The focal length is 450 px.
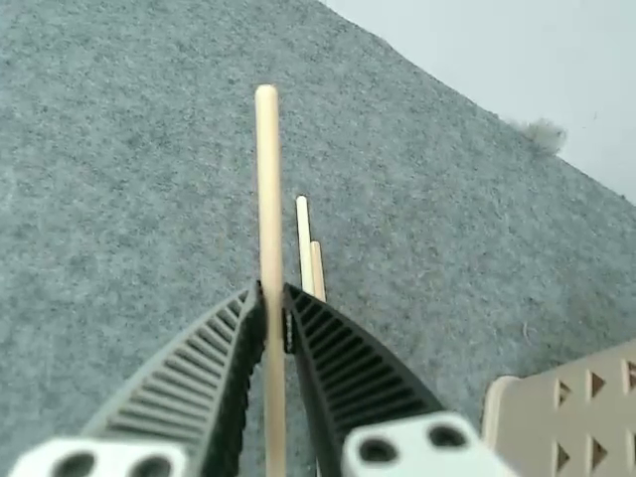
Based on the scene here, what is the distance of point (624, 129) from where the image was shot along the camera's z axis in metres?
0.329

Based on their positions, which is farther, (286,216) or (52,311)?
(286,216)

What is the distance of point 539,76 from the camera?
0.328 m

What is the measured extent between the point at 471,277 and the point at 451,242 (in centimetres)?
2.4

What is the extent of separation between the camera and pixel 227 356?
97 mm

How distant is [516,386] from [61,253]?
0.705 ft

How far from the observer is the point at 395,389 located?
8.7 cm

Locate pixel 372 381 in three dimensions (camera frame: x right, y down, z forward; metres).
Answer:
(0.011, 0.028, 0.090)

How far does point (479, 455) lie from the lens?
7.1 cm

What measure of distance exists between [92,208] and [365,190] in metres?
0.144

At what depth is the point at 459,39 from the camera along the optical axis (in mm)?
332

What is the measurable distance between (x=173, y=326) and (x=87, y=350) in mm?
32

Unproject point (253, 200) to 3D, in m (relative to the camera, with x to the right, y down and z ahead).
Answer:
(-0.033, -0.020, 0.233)

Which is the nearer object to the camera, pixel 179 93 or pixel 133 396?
pixel 133 396

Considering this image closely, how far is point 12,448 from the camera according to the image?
0.490ft

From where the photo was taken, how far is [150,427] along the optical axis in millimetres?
79

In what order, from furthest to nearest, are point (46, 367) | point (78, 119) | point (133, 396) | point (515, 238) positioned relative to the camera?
point (515, 238)
point (78, 119)
point (46, 367)
point (133, 396)
